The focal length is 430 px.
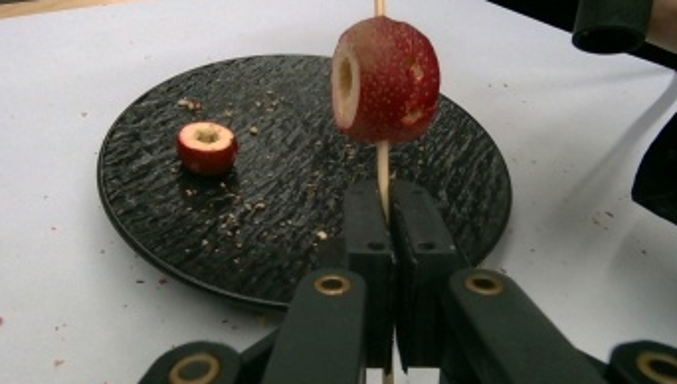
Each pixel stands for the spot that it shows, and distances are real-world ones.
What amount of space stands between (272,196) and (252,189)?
0.01 metres

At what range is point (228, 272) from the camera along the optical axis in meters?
0.17

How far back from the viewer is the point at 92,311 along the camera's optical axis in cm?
16.8

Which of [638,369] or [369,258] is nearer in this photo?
[638,369]

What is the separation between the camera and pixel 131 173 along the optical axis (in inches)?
7.89

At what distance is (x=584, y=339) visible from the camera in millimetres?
182

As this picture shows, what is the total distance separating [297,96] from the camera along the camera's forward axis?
0.28 m

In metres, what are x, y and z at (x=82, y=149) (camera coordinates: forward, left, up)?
(0.239, 0.143, 0.024)

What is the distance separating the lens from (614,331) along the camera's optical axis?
0.612ft

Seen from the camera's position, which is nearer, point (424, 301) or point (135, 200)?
point (424, 301)

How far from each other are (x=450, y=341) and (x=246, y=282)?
0.10 m

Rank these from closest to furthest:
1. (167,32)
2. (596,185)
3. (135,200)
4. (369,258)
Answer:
1. (369,258)
2. (135,200)
3. (596,185)
4. (167,32)

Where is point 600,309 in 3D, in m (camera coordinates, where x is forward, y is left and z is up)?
(0.195, -0.120, -0.054)

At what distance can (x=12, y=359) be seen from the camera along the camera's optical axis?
0.15m

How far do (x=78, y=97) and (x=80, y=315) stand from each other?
170 mm

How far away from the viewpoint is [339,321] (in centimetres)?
6.3

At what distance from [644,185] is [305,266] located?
154 mm

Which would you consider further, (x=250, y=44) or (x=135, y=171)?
(x=250, y=44)

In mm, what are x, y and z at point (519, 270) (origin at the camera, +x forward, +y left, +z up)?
(208, -88, -38)

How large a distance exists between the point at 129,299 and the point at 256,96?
15.1 centimetres

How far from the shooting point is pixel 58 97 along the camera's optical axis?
0.28 meters

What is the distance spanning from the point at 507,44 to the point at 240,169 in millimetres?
329

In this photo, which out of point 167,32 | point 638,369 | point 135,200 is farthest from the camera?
point 167,32
